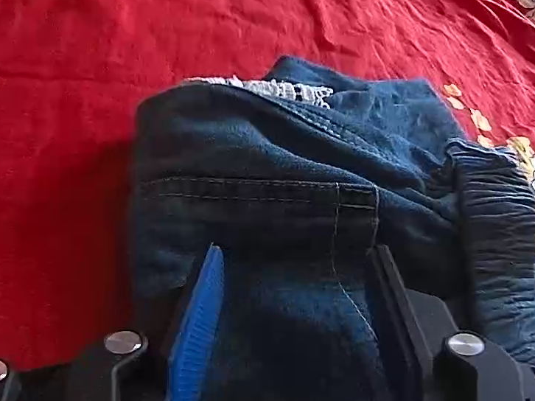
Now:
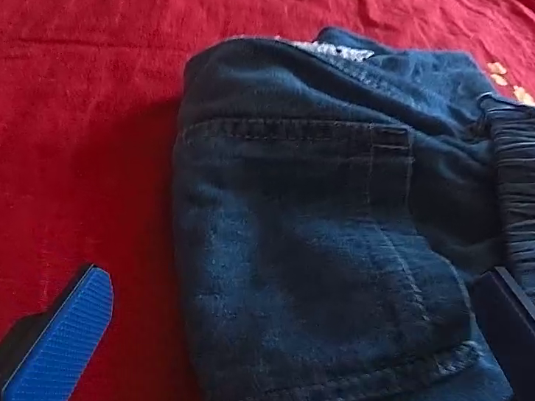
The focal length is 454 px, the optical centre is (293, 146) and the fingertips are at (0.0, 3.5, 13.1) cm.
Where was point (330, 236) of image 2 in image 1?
[297, 304]
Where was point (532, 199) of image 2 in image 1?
[499, 256]
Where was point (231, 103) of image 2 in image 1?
[188, 161]
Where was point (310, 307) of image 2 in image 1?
[282, 378]
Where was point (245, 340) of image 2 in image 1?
out of view
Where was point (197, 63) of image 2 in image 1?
[150, 110]
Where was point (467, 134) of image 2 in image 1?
[432, 182]
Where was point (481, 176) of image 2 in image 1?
[448, 234]
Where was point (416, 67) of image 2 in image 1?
[376, 101]
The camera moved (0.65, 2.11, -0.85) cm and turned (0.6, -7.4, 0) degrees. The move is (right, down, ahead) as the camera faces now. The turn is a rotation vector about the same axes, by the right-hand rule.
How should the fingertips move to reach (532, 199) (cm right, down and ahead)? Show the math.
Same point in image 1: (499, 256)
Lens distortion: too large to triangulate
Depth: about 14.1 cm
Right of the camera: about 8.3 cm
Down from the camera: about 1.8 cm
From the fingertips = (right, down, depth) - fingertips = (8.3, 1.8, 14.1) - (0.0, 3.5, 13.1) = (8.3, -1.7, 1.0) cm
Would closing now pinch that exact spot? no
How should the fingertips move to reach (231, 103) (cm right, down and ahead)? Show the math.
Same point in image 1: (188, 161)
Lens distortion: small
With the camera's turn undone = (188, 161) rotated by (-0.6, 7.4, 0) degrees = (248, 165)
Shift in y = 165 - 103 = 62 px
Pixels from centre = 165 - 146 = 19 px
Depth = (focal length * move down - pixels from centre * move ahead) / shift = (454 * 2.11 - 19 * (-0.85)) / 62 = (957.94 - (-16.15)) / 62 = 974.09 / 62 = 15.7 cm
Right of the camera = (x - centre x) * depth / focal length = (231 - 293) * 15.7 / 454 = -2.1 cm
Down from the camera = (y - centre y) * depth / focal length = (103 - 146) * 15.7 / 454 = -1.5 cm
From the fingertips = (right, down, depth) - fingertips = (-2.1, -1.5, 15.7) - (0.0, 3.5, 13.1) = (-2.1, -5.0, 2.6) cm
Would closing now pinch that exact spot? no
